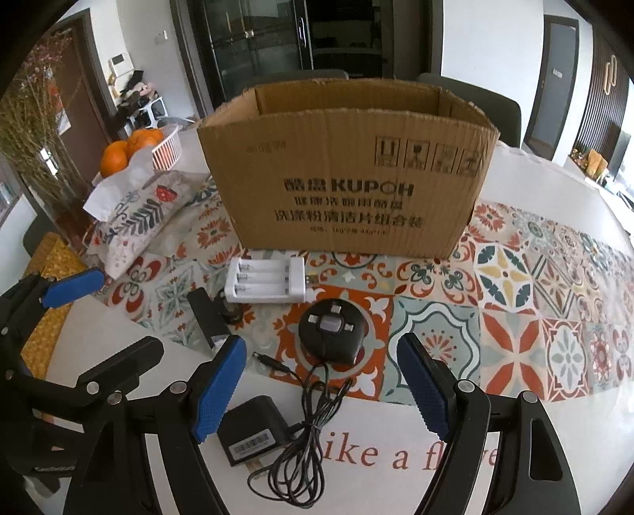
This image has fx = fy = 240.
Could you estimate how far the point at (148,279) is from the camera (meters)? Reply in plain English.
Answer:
The distance from the camera to the point at (148,279) is 0.265 m.
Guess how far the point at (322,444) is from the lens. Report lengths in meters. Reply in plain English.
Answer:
The depth of the point at (322,444) is 0.155 m.
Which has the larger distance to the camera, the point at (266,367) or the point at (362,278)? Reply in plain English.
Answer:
Between the point at (266,367) and the point at (362,278), the one lying at greater depth is the point at (362,278).
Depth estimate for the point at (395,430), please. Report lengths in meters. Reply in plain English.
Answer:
The point at (395,430) sits 0.155 m from the camera.
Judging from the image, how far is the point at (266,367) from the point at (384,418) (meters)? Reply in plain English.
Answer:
The segment joining the point at (266,367) and the point at (384,418) has a length of 0.108 m.
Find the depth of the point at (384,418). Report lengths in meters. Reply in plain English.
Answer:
The camera is separated from the point at (384,418) by 0.162 m.
